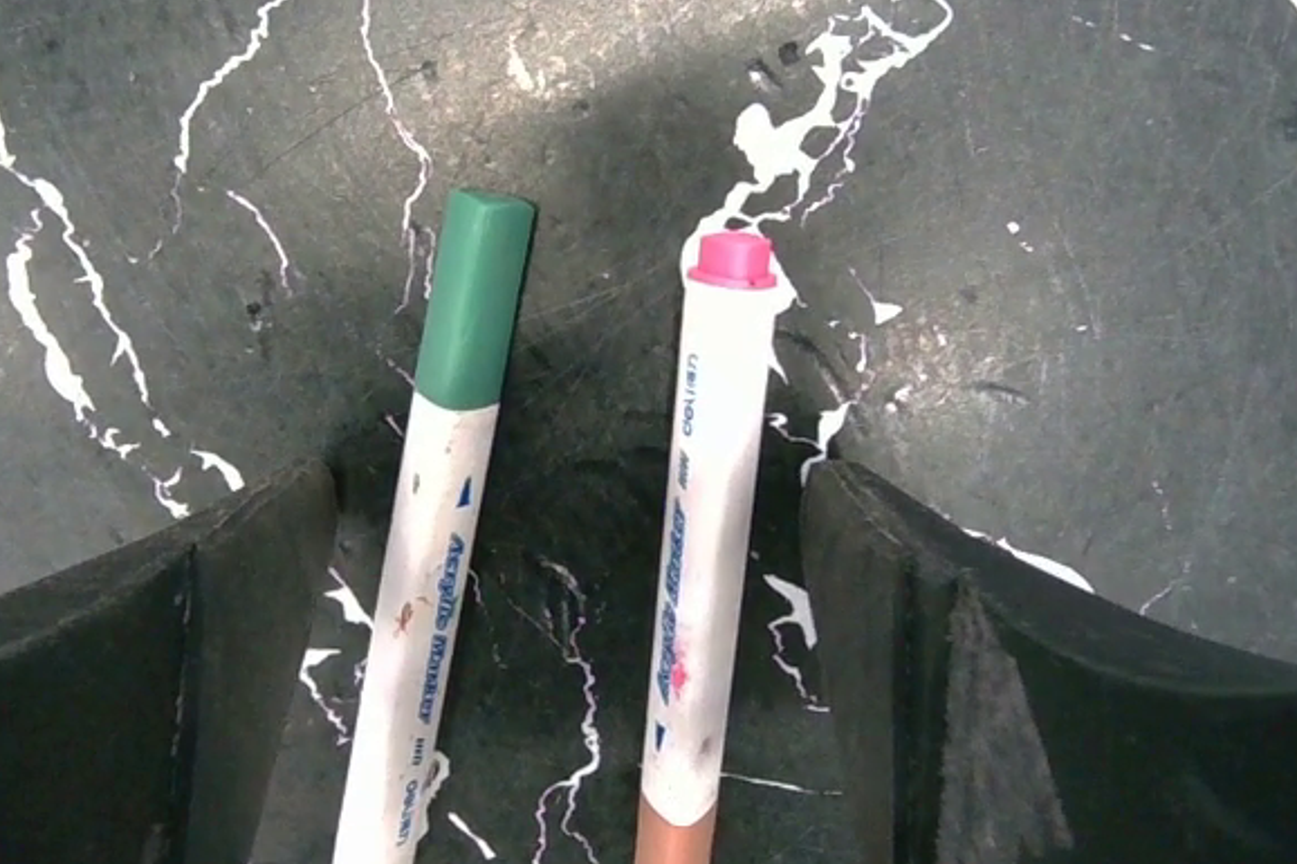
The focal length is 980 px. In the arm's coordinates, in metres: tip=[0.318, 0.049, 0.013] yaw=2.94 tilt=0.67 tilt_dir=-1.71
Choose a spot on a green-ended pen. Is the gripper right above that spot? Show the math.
Green-ended pen: at (440, 517)
Spot straight below the gripper: (565, 475)
Gap right in the image ~ -0.018 m
Gap up in the image ~ -0.004 m
Image right, in the arm's axes = (cos(yaw), sin(yaw)) = (cos(2.94), sin(2.94)) = (-0.980, 0.200)
Image up, in the arm's axes = (-sin(yaw), cos(yaw)) = (-0.200, -0.980)
Move = gap right * image right + gap up * image up = -0.018 * (-0.980, 0.200) + (-0.004) * (-0.200, -0.980) = (0.018, 0.000) m
Target = tip + move = (0.318, 0.049) + (0.018, 0.000) = (0.336, 0.049) m
Length of the move = sqrt(0.018**2 + 0.000**2) = 0.018 m
Lined up (within 0.02 m)? 0.018 < 0.02, so yes
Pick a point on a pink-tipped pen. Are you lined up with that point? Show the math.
Pink-tipped pen: at (703, 539)
Spot straight below the gripper: (565, 475)
Gap right in the image ~ 0.021 m
Gap up in the image ~ -0.007 m
Image right, in the arm's axes = (cos(yaw), sin(yaw)) = (cos(2.94), sin(2.94)) = (-0.980, 0.200)
Image up, in the arm's axes = (-sin(yaw), cos(yaw)) = (-0.200, -0.980)
Move = gap right * image right + gap up * image up = 0.021 * (-0.980, 0.200) + (-0.007) * (-0.200, -0.980) = (-0.019, 0.011) m
Target = tip + move = (0.318, 0.049) + (-0.019, 0.011) = (0.299, 0.060) m
Length of the move = sqrt((-0.019)**2 + 0.011**2) = 0.022 m
Lined up (within 0.02 m)? 0.022 >= 0.02, so no
